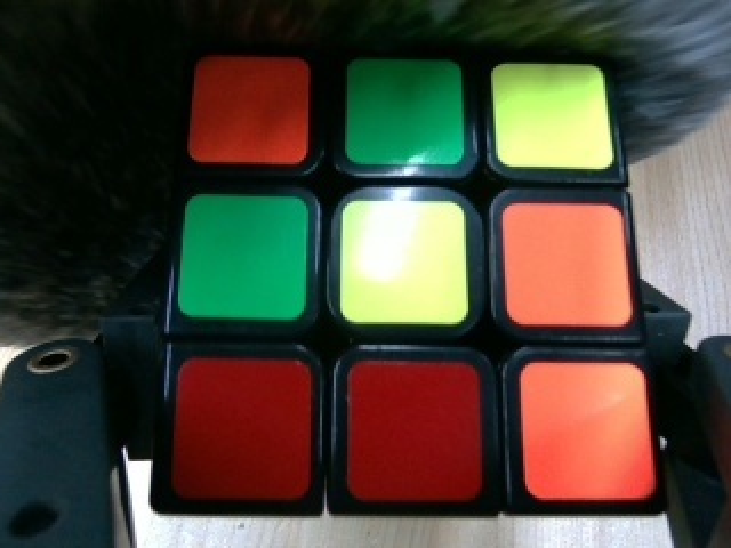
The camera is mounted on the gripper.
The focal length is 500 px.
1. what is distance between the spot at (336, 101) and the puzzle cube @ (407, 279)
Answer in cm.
3 centimeters
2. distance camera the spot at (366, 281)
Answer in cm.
7 centimeters
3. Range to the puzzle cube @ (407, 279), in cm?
7 centimeters
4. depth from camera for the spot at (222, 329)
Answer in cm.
7 centimeters
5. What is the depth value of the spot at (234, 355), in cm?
7 centimeters
